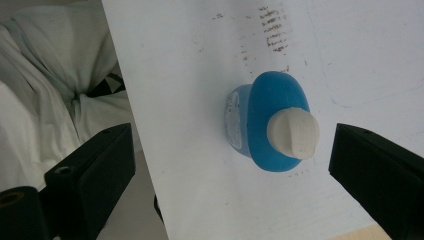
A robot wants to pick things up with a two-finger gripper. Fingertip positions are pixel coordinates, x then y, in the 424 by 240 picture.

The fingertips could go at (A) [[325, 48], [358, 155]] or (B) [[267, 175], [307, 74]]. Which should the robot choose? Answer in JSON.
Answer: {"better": "B", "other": "misses"}

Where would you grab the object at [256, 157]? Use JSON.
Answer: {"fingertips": [[240, 123], [326, 126]]}

